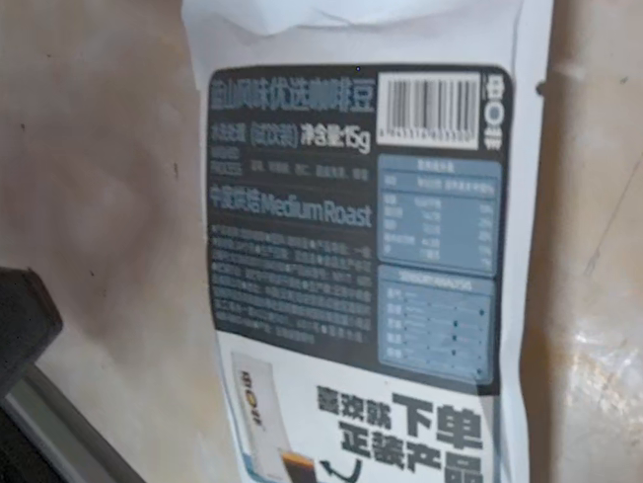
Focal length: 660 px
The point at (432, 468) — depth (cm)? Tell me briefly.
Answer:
The point at (432, 468) is at a depth of 13.3cm.
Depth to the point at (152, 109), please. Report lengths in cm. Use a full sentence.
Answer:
The photo places the point at (152, 109) at a depth of 22.2cm.
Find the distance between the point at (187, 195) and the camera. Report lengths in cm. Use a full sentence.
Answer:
The distance between the lens and the point at (187, 195) is 21.3cm.
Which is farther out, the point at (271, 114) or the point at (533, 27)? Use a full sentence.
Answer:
Between the point at (533, 27) and the point at (271, 114), the one that lies farther from the camera is the point at (271, 114).
